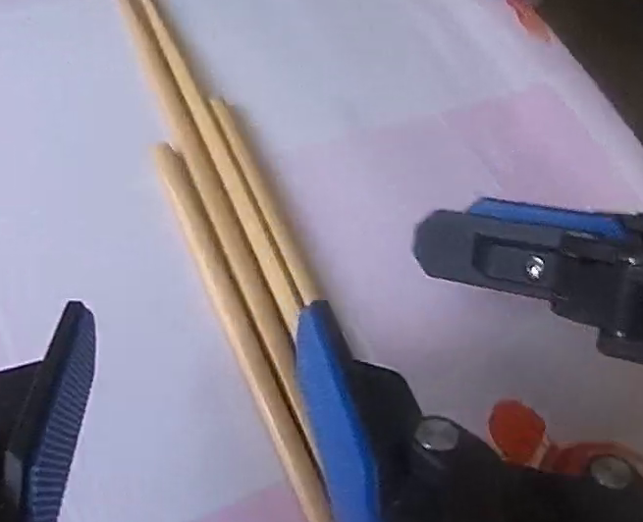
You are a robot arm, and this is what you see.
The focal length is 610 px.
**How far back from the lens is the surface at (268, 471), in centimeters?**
15.5 cm

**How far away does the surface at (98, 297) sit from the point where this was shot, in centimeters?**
16.1 cm

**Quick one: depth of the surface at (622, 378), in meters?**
0.217 m

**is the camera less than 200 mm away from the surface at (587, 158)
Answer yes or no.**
no

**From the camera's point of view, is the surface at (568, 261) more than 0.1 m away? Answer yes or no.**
yes

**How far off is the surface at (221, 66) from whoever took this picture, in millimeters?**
227 mm

